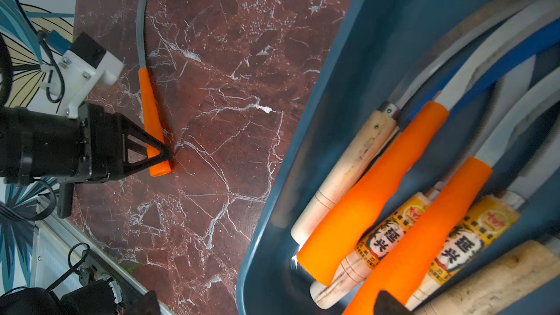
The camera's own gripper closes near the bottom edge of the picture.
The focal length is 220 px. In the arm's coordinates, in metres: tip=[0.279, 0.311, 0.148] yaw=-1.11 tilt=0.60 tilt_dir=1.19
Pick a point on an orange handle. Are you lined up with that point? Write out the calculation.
Orange handle: pixel (401, 270)
Going straight down, the gripper lands at: (309, 246)
Offset right in the image ≈ 0.063 m
Offset up in the image ≈ -0.009 m
Image right, in the arm's axes = (cos(yaw), sin(yaw)) = (cos(-1.11), sin(-1.11)) = (0.445, -0.896)
Image up, in the arm's axes = (-sin(yaw), cos(yaw)) = (0.896, 0.445)
Move = offset right × image right + offset up × image up = 0.063 × (0.445, -0.896) + (-0.009) × (0.896, 0.445) = (0.020, -0.060) m
Goal = tip + move = (0.279, 0.311) + (0.020, -0.060) = (0.299, 0.251) m
Length of the move = √(0.020² + (-0.060)²) = 0.063 m
Lined up (within 0.02 m)? 0.063 ≥ 0.02, so no
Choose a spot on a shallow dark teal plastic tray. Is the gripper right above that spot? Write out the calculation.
Shallow dark teal plastic tray: pixel (392, 25)
Going straight down, the gripper lands at: (309, 246)
Offset right in the image ≈ 0.056 m
Offset up in the image ≈ 0.163 m
Image right, in the arm's axes = (cos(yaw), sin(yaw)) = (cos(-1.11), sin(-1.11)) = (0.445, -0.896)
Image up, in the arm's axes = (-sin(yaw), cos(yaw)) = (0.896, 0.445)
Move = offset right × image right + offset up × image up = 0.056 × (0.445, -0.896) + 0.163 × (0.896, 0.445) = (0.171, 0.022) m
Goal = tip + move = (0.279, 0.311) + (0.171, 0.022) = (0.450, 0.333) m
Length of the move = √(0.171² + 0.022²) = 0.172 m
Lined up (within 0.02 m)? 0.172 ≥ 0.02, so no
